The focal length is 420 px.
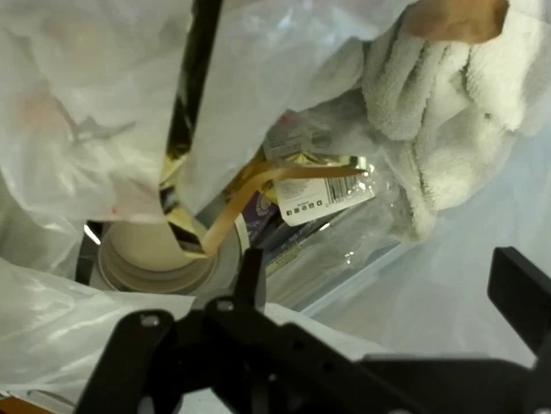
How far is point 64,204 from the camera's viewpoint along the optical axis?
120 millimetres

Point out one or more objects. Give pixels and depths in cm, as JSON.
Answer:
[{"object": "round cream roll", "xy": [158, 273], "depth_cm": 24.5}, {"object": "fluffy white cloth", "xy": [447, 154], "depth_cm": 24.6}]

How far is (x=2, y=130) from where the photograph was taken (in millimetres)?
105

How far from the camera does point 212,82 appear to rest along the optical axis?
0.109 metres

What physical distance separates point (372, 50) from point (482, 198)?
142 mm

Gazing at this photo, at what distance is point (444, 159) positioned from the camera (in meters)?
0.247

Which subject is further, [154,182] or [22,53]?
[154,182]

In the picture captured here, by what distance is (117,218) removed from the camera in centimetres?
13.3

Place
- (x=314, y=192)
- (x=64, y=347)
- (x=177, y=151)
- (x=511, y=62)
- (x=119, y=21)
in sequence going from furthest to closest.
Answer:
(x=314, y=192) > (x=511, y=62) > (x=64, y=347) > (x=177, y=151) > (x=119, y=21)

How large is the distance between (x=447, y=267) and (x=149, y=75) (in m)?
0.244

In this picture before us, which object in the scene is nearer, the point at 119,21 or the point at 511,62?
the point at 119,21

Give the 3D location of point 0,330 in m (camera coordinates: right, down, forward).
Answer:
(-0.106, 0.048, 0.170)

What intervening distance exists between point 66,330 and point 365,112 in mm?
169

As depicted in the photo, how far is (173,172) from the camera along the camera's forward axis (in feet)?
0.421

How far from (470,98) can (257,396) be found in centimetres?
19.9

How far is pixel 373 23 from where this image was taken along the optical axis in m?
0.135

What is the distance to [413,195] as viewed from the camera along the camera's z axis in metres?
0.259

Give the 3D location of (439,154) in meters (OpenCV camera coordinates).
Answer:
(0.098, -0.031, 0.246)
